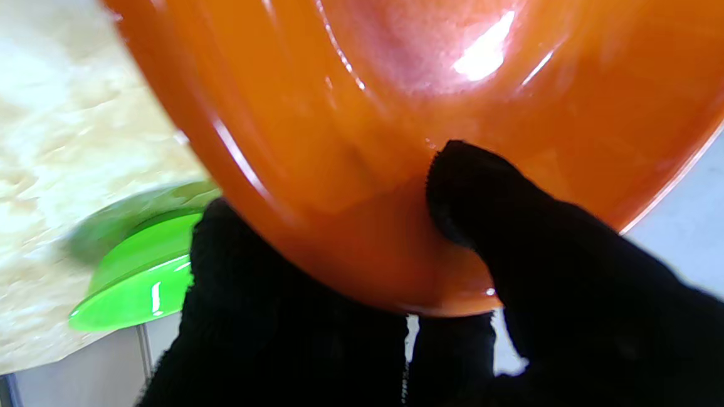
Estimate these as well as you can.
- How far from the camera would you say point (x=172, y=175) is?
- ~23.7 centimetres
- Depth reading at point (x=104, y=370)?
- ~52.6 centimetres
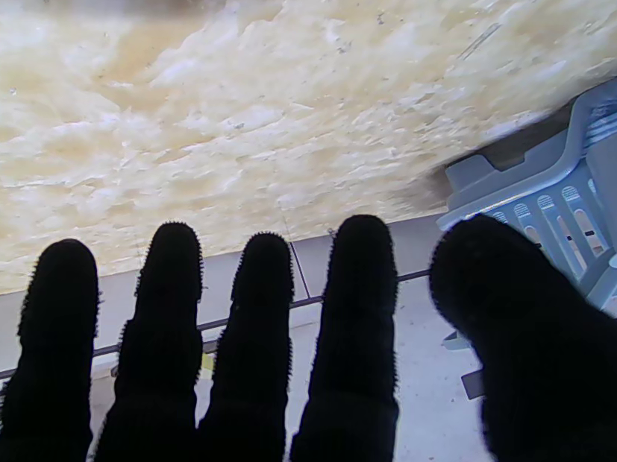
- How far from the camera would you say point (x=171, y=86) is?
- ~21.8 centimetres
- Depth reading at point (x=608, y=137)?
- ~38.6 centimetres
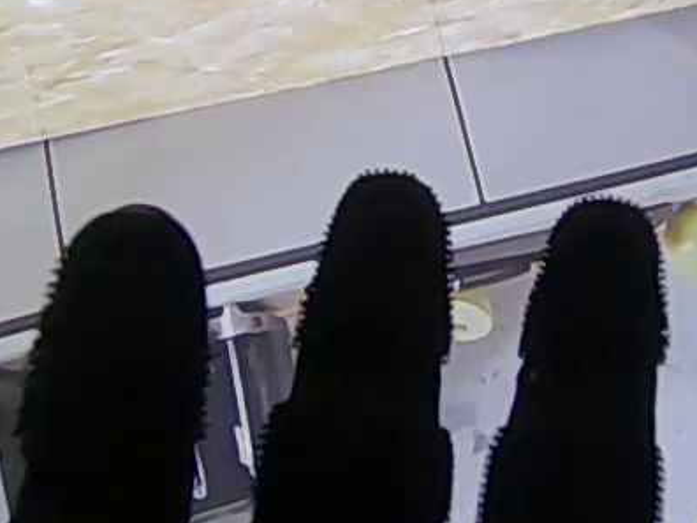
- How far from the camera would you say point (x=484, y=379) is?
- ~55.4 centimetres
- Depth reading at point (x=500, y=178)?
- ~56.4 centimetres
